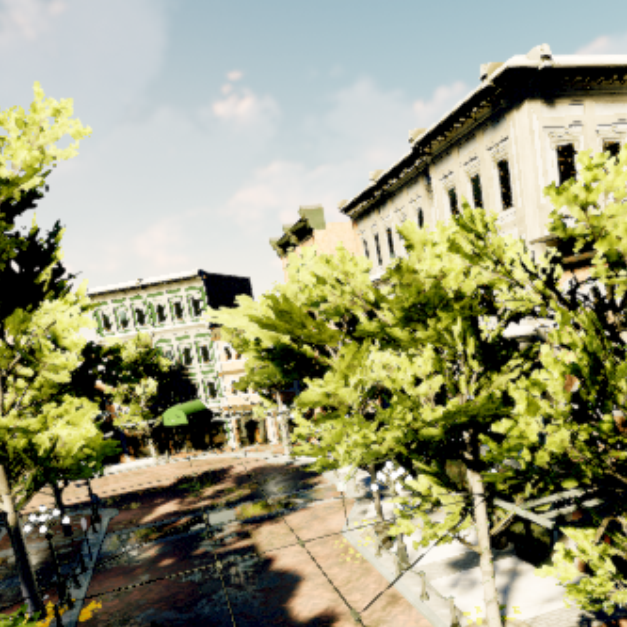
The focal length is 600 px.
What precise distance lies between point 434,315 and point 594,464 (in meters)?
4.81

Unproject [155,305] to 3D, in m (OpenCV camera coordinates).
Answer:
(-12.58, -0.14, 51.45)

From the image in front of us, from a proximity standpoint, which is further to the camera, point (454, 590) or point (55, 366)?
point (55, 366)

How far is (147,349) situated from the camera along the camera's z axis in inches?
1899

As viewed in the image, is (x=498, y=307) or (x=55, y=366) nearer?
(x=498, y=307)

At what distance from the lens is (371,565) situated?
19914mm

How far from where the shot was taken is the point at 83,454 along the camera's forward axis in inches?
813

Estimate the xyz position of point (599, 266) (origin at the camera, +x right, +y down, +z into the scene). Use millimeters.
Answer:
(4173, -645, 8585)

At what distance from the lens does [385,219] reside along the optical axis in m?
27.6

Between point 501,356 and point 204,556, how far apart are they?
16903 millimetres

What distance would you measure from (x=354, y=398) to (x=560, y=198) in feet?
45.6

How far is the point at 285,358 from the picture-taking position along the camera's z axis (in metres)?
22.3

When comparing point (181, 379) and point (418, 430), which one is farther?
point (181, 379)

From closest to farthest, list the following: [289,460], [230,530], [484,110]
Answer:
[484,110] → [230,530] → [289,460]

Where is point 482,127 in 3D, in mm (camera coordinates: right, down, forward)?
(5080, -5302, 18432)

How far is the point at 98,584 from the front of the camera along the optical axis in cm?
2285

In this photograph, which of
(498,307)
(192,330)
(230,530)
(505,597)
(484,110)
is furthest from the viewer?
(192,330)

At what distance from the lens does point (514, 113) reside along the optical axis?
16.8m

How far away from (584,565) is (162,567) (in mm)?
16110

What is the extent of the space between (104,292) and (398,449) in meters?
43.6

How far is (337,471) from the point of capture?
34.4 m

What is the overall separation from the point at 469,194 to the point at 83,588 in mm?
19872

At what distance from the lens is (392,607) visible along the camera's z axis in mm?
16536
